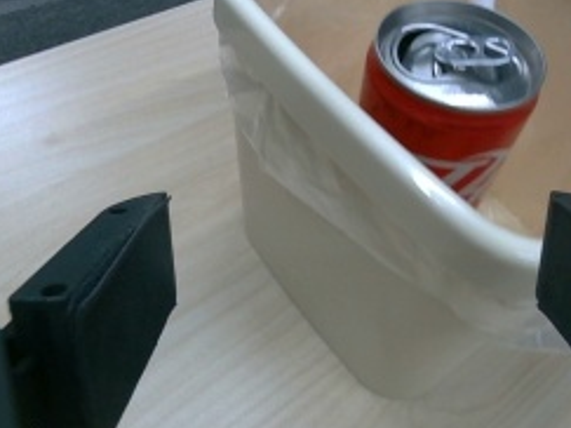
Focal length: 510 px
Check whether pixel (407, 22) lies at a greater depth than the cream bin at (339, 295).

Nope.

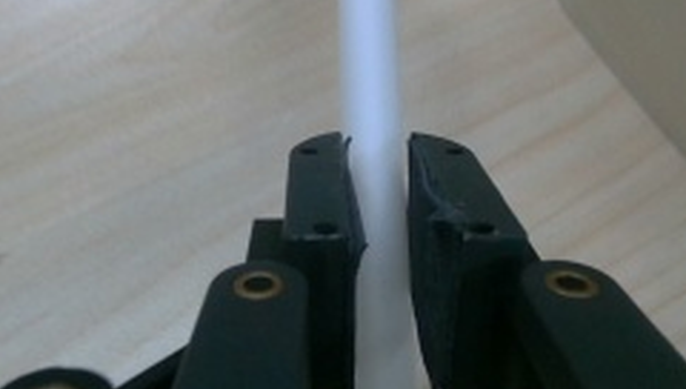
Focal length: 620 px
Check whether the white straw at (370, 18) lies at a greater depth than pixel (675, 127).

Nope.

